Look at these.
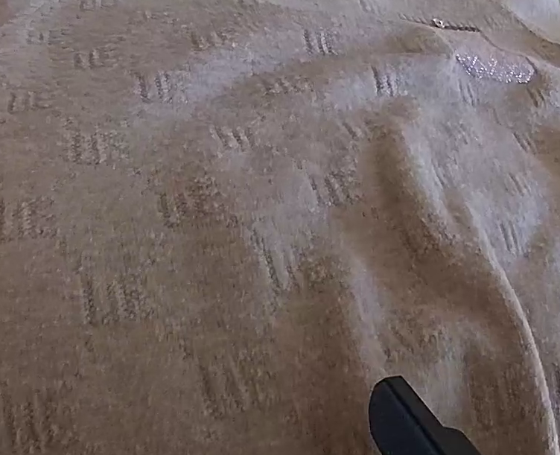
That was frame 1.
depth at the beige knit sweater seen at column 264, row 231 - 173 millimeters
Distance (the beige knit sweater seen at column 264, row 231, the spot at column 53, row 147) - 98 millimeters
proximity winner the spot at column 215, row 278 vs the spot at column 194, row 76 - the spot at column 215, row 278
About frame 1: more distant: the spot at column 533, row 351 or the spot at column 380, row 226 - the spot at column 380, row 226
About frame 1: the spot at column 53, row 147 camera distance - 180 millimeters
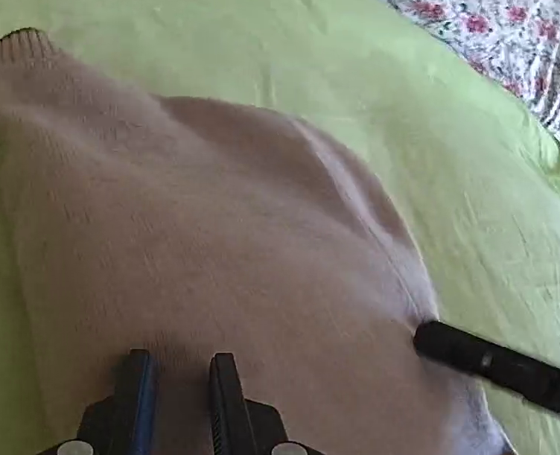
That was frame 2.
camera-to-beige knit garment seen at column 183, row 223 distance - 165 millimeters
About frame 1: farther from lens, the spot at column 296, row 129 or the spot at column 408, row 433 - the spot at column 296, row 129
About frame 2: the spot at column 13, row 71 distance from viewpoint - 173 millimeters
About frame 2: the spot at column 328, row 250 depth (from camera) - 206 millimeters
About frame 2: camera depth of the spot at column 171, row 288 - 143 millimeters
